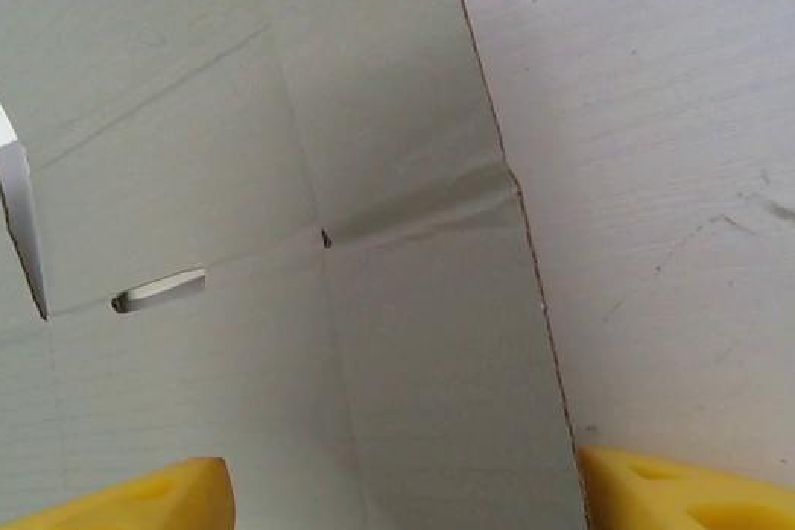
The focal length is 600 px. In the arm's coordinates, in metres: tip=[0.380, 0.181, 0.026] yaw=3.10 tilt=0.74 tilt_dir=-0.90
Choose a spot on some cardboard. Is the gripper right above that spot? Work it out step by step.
Cardboard: at (283, 137)
Where the gripper would land: (408, 466)
Gap right in the image ≈ -0.025 m
Gap up in the image ≈ 0.059 m
Image right, in the arm's axes = (cos(yaw), sin(yaw)) = (cos(3.10), sin(3.10)) = (-0.999, 0.042)
Image up, in the arm's axes = (-sin(yaw), cos(yaw)) = (-0.042, -0.999)
Move = gap right × image right + gap up × image up = -0.025 × (-0.999, 0.042) + 0.059 × (-0.042, -0.999) = (0.022, -0.060) m
Goal = tip + move = (0.380, 0.181) + (0.022, -0.060) = (0.402, 0.121) m
Length of the move = √(0.022² + (-0.060)²) = 0.064 m
Lined up (within 0.02 m)? 0.064 ≥ 0.02, so no
